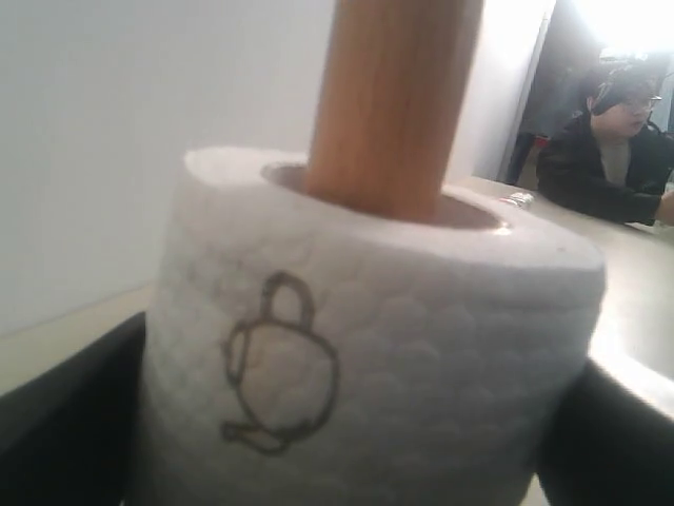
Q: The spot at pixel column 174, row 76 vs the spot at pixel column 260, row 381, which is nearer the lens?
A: spot at pixel column 260, row 381
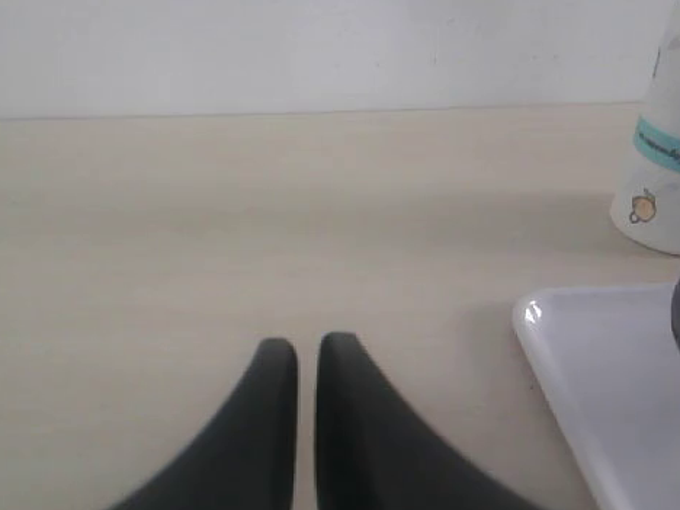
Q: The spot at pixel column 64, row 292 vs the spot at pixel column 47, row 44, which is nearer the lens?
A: spot at pixel column 64, row 292
